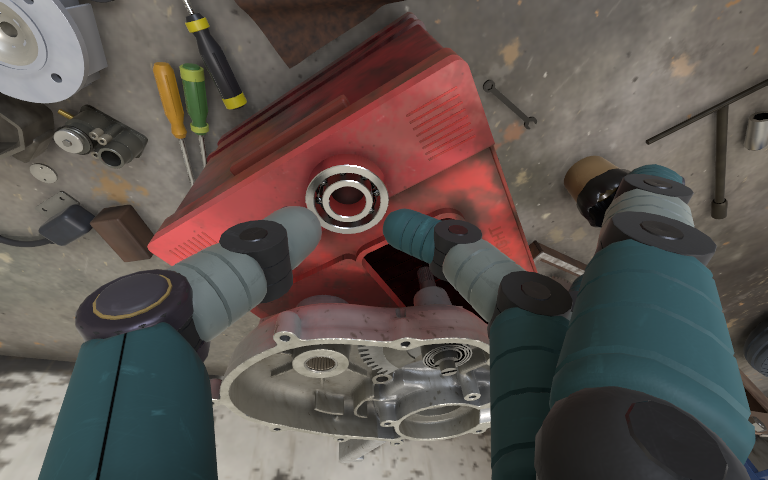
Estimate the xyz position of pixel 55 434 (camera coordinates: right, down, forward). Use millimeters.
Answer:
(-82, 48, 82)

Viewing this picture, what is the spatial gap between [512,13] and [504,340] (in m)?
0.367

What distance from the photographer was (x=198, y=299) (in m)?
0.127

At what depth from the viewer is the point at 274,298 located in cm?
16.6

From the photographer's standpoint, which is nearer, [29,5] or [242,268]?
[242,268]

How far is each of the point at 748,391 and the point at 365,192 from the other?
2.665 feet

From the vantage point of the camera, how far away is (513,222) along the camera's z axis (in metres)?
0.280

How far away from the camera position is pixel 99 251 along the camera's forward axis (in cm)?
50.4

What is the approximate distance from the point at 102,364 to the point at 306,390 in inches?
11.11

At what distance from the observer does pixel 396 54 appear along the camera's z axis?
0.265 meters

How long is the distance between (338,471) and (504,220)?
71.6 centimetres

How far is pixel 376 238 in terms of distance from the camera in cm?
27.9

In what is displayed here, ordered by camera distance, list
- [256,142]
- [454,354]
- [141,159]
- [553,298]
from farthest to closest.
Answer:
1. [141,159]
2. [256,142]
3. [454,354]
4. [553,298]

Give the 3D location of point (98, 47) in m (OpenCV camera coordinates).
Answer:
(-0.285, -0.192, 0.328)

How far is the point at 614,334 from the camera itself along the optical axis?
69 millimetres

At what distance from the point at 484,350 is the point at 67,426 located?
237 mm

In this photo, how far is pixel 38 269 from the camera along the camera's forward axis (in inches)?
20.36

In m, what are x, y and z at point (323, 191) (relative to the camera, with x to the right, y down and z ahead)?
(-0.041, -0.033, 0.222)

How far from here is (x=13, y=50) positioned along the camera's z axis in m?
0.297

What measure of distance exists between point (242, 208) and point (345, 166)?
8.8cm

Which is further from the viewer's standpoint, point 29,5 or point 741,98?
point 741,98

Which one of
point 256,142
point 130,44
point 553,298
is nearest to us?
point 553,298
